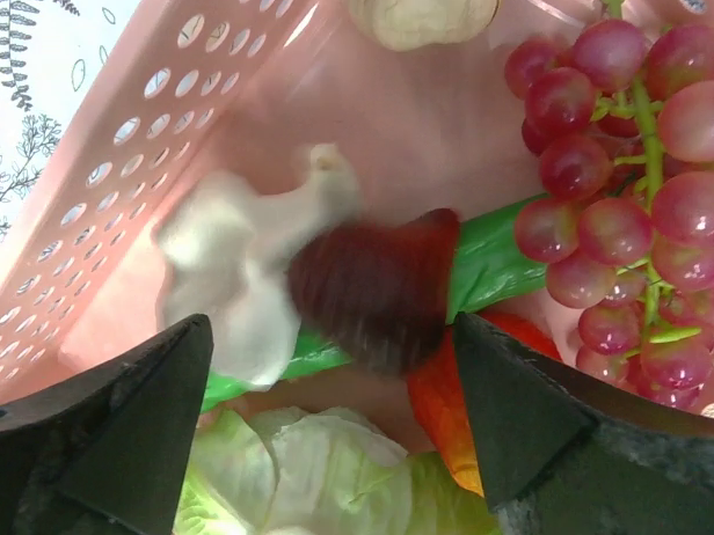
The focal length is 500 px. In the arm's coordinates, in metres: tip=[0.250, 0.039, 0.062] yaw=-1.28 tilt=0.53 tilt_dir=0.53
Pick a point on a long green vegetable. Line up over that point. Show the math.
Long green vegetable: at (494, 275)
Going straight down, the gripper lands at: (331, 325)
Error right in the picture ≈ 0.052 m
Error up in the picture ≈ 0.005 m
Picture right, in the arm's axes = (cos(yaw), sin(yaw)) = (cos(-1.28), sin(-1.28)) = (0.287, -0.958)
Picture up, in the arm's axes = (-sin(yaw), cos(yaw)) = (0.958, 0.287)
Move = error right × picture right + error up × picture up = 0.052 × (0.287, -0.958) + 0.005 × (0.958, 0.287) = (0.020, -0.048) m
New position = tip + move = (0.250, 0.039) + (0.020, -0.048) = (0.270, -0.009) m
Length of the move = √(0.020² + (-0.048)²) = 0.052 m
Lined up already (within 0.02 m)? 0.052 ≥ 0.02, so no
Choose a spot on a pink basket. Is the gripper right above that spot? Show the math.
Pink basket: at (245, 75)
Going straight down, the gripper lands at: (331, 325)
Error right in the picture ≈ -0.035 m
Error up in the picture ≈ 0.070 m
Picture right, in the arm's axes = (cos(yaw), sin(yaw)) = (cos(-1.28), sin(-1.28)) = (0.287, -0.958)
Picture up, in the arm's axes = (-sin(yaw), cos(yaw)) = (0.958, 0.287)
Move = error right × picture right + error up × picture up = -0.035 × (0.287, -0.958) + 0.070 × (0.958, 0.287) = (0.057, 0.054) m
New position = tip + move = (0.250, 0.039) + (0.057, 0.054) = (0.307, 0.093) m
Length of the move = √(0.057² + 0.054²) = 0.079 m
Lined up (within 0.02 m)? 0.079 ≥ 0.02, so no
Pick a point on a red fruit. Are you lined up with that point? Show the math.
Red fruit: at (368, 275)
Going straight down, the gripper lands at: (331, 325)
Error right in the picture ≈ 0.011 m
Error up in the picture ≈ 0.015 m
Picture right, in the arm's axes = (cos(yaw), sin(yaw)) = (cos(-1.28), sin(-1.28)) = (0.287, -0.958)
Picture up, in the arm's axes = (-sin(yaw), cos(yaw)) = (0.958, 0.287)
Move = error right × picture right + error up × picture up = 0.011 × (0.287, -0.958) + 0.015 × (0.958, 0.287) = (0.018, -0.006) m
New position = tip + move = (0.250, 0.039) + (0.018, -0.006) = (0.268, 0.033) m
Length of the move = √(0.018² + (-0.006)²) = 0.019 m
Lined up (within 0.02 m)? 0.019 < 0.02, so yes
